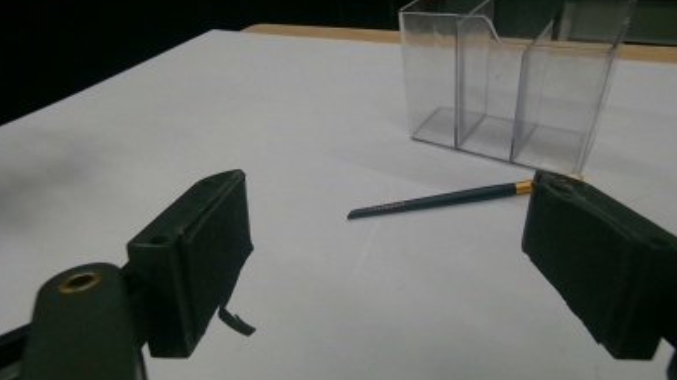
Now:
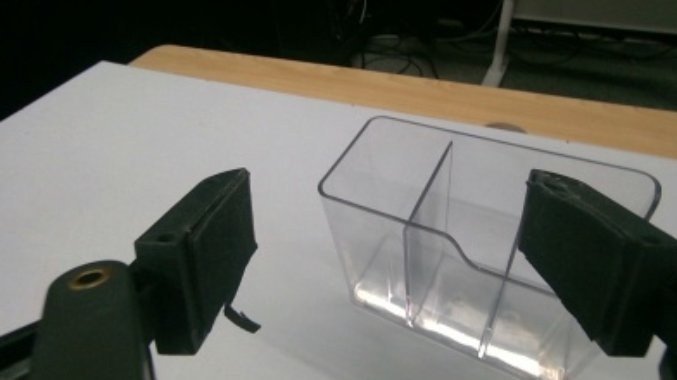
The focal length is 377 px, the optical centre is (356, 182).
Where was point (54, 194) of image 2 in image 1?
[184, 96]
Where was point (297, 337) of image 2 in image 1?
[368, 157]
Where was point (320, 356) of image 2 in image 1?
[385, 166]
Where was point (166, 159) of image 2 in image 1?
[267, 77]
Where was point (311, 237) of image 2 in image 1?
[380, 111]
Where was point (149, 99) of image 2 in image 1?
[252, 47]
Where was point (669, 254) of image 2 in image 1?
on the gripper
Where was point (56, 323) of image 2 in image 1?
on the gripper
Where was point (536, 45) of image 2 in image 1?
hidden
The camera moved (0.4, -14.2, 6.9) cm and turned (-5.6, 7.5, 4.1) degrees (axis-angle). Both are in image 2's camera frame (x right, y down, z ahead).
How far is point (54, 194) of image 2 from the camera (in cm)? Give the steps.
Same point in image 1: (184, 96)
Lens distortion: small
Corrected for the turn = (184, 96) rotated by (5.6, -7.5, -4.1) degrees = (106, 64)
Shift in y = 64 - 194 = -130 px
Pixels from centre = 64 - 182 = -118 px
Depth = (focal length × move down - pixels from centre × move ahead) / shift = (377 × (-14.2) - (-118) × 6.9) / (-130) = (-5353.4 - (-814.2)) / (-130) = -4539.2 / (-130) = 34.9 cm
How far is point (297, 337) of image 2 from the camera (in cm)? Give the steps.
Same point in image 1: (368, 157)
Lens distortion: small
Corrected for the turn = (368, 157) rotated by (5.6, -7.5, -4.1) degrees = (315, 120)
Shift in y = 120 - 337 = -217 px
Pixels from centre = 120 - 182 = -62 px
Depth = (focal length × move down - pixels from centre × move ahead) / shift = (377 × (-14.2) - (-62) × 6.9) / (-217) = (-5353.4 - (-427.8)) / (-217) = -4925.6 / (-217) = 22.7 cm
